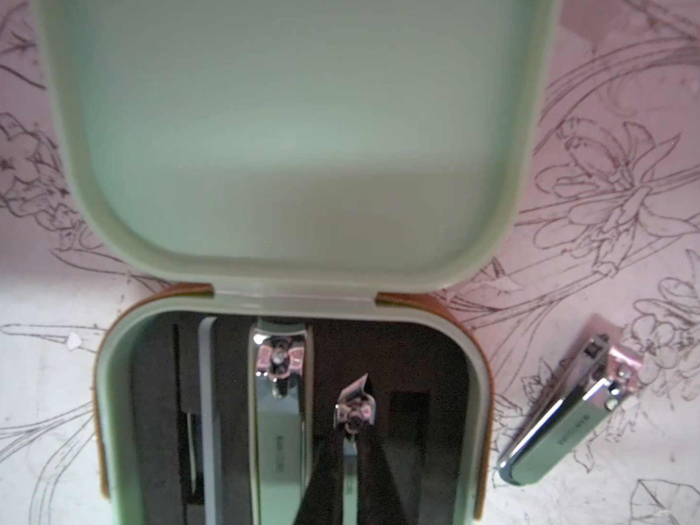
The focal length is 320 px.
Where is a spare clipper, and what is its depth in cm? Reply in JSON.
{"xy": [565, 412], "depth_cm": 10.1}
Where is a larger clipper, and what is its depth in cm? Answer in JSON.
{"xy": [278, 429], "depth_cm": 9.5}
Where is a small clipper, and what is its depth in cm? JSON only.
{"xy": [353, 408], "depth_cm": 9.6}
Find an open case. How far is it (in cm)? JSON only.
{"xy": [478, 379], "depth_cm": 8.9}
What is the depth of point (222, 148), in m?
0.088
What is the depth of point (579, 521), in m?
0.119
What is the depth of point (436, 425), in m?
0.096
